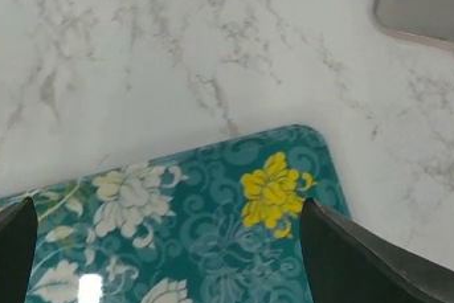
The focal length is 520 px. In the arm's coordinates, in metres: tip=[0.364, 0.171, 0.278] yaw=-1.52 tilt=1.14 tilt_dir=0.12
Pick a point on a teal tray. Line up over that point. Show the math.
Teal tray: at (184, 237)
Going straight down, the gripper lands at: (220, 257)
Gap right in the image ≈ -0.027 m
Gap up in the image ≈ 0.016 m
Image right, in the arm's axes = (cos(yaw), sin(yaw)) = (cos(-1.52), sin(-1.52)) = (0.051, -0.999)
Image up, in the arm's axes = (-sin(yaw), cos(yaw)) = (0.999, 0.051)
Move = gap right * image right + gap up * image up = -0.027 * (0.051, -0.999) + 0.016 * (0.999, 0.051) = (0.015, 0.028) m
Target = tip + move = (0.364, 0.171) + (0.015, 0.028) = (0.379, 0.199) m
Distance to move = sqrt(0.015^2 + 0.028^2) = 0.032 m
Already lined up (within 0.02 m)? 0.032 >= 0.02, so no
